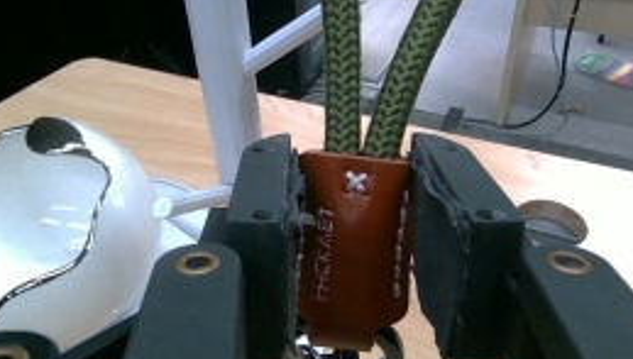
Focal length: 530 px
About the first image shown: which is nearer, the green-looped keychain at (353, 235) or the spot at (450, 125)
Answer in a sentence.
The green-looped keychain at (353, 235) is the nearer one.

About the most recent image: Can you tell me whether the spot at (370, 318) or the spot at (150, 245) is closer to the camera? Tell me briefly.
Looks like the spot at (370, 318).

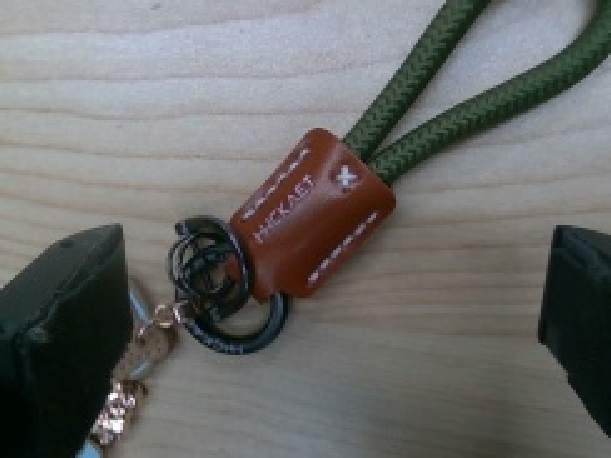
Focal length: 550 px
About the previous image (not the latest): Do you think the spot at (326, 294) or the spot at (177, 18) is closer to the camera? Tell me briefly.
The spot at (326, 294).

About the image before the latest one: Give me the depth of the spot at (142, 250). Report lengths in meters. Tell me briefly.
0.288 m, roughly.

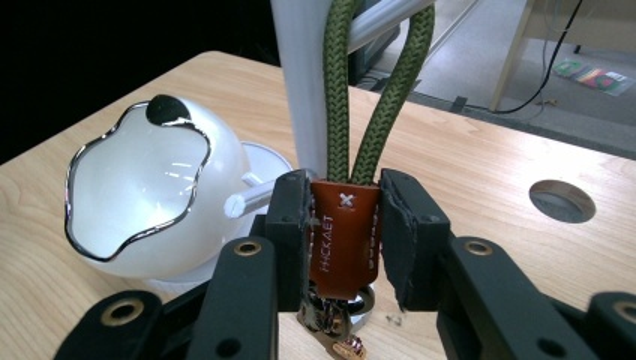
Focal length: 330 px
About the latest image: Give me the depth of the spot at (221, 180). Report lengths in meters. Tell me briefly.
About 0.207 m.

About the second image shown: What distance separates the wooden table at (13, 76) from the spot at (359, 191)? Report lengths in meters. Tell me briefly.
Looks like 0.097 m.

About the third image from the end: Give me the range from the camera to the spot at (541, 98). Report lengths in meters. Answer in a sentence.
The camera is 1.685 m from the spot at (541, 98).

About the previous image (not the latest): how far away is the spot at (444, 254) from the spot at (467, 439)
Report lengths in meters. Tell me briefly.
Somewhere around 0.044 m.

